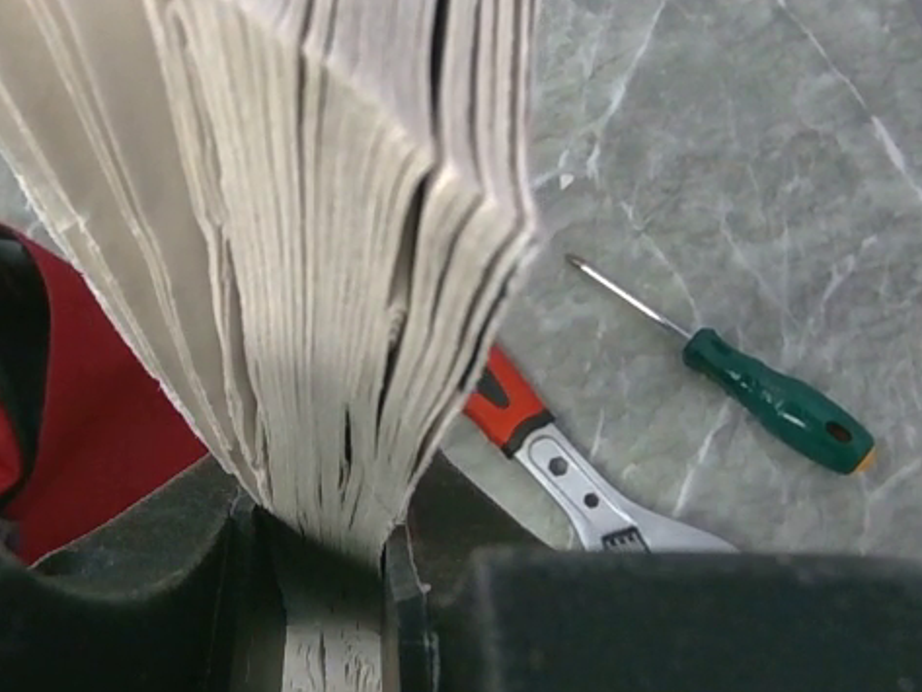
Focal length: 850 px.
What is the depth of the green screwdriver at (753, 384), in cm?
37.6
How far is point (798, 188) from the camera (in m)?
0.422
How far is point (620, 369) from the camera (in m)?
0.411
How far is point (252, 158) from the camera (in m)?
0.077
